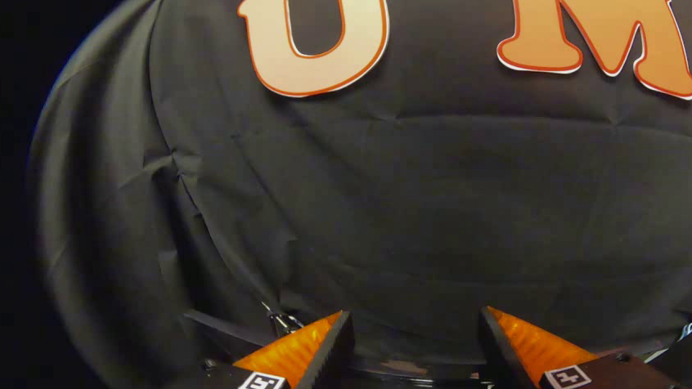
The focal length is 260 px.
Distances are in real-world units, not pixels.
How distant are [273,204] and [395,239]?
0.306m

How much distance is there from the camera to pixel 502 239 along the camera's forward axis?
0.396 m

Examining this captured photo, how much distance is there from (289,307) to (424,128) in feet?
2.306

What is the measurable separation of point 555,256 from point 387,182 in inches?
13.99

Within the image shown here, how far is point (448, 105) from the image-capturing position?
32.7 cm

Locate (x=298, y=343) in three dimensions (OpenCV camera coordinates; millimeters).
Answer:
(-29, 81, 107)

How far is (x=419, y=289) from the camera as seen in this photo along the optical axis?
554 millimetres

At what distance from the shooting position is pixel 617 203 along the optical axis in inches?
10.13

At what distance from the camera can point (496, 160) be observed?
337 mm

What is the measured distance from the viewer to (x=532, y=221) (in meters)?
0.353

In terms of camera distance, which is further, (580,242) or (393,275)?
(393,275)

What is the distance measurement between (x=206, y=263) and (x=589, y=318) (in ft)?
3.343

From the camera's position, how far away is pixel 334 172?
0.483 m

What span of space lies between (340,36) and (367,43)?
0.160ft

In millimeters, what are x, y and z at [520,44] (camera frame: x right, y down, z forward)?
(203, -231, 228)

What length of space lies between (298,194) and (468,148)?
1.162ft

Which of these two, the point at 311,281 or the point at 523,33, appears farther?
the point at 311,281

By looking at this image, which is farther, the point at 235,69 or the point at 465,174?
the point at 235,69

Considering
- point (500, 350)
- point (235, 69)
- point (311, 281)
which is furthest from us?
point (311, 281)

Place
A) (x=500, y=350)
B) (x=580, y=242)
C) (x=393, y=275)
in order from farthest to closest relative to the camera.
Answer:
1. (x=393, y=275)
2. (x=580, y=242)
3. (x=500, y=350)

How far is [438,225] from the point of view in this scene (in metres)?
0.443

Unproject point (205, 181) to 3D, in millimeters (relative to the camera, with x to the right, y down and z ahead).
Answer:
(-337, -37, 557)

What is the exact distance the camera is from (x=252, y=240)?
663mm
